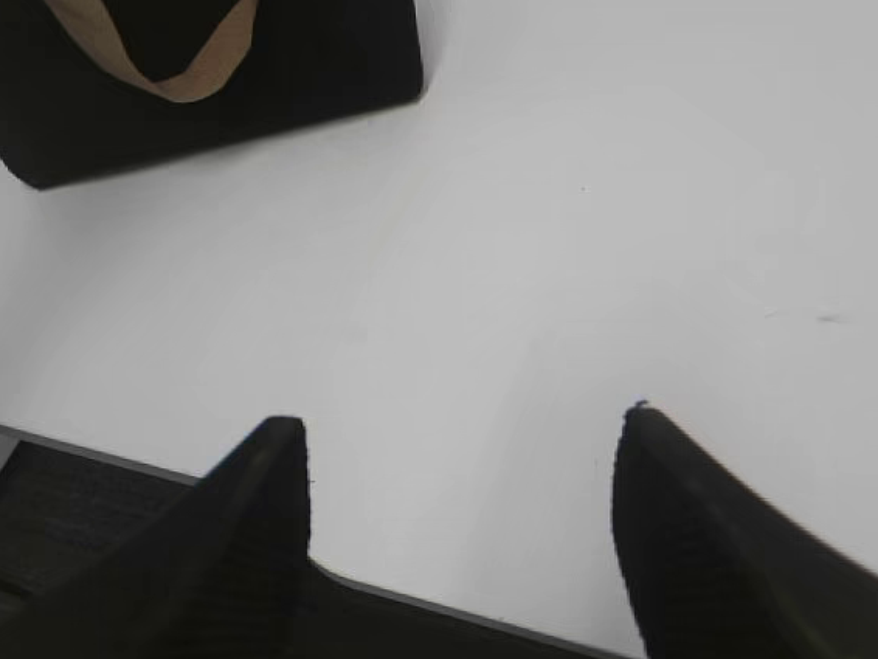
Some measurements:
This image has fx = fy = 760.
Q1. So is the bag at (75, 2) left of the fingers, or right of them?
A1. Hmm, left.

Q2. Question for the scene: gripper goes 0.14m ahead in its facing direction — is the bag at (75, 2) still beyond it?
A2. yes

